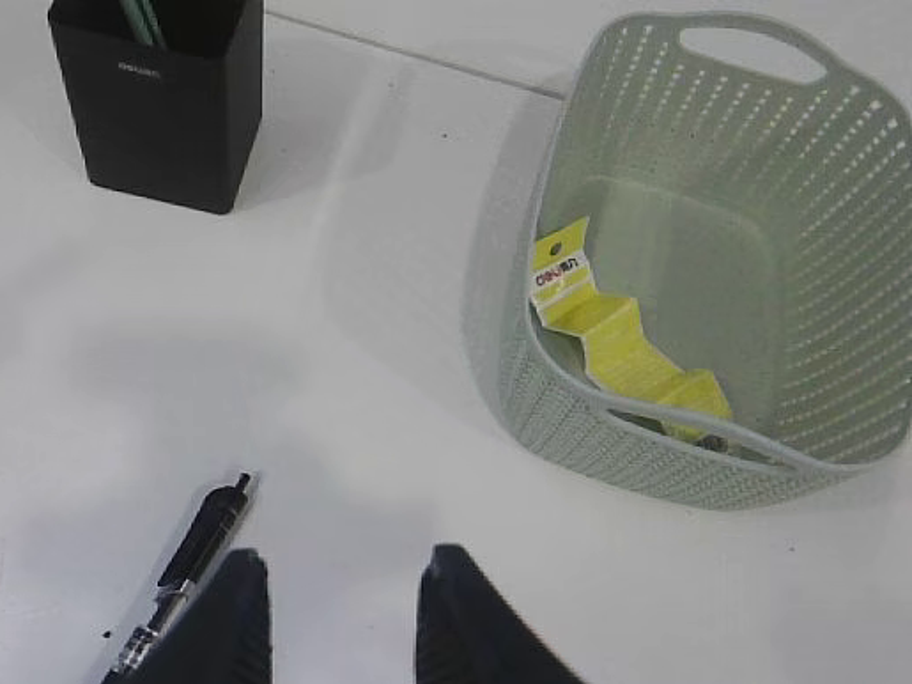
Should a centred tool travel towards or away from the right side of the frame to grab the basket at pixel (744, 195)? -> towards
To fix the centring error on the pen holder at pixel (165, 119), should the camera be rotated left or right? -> left
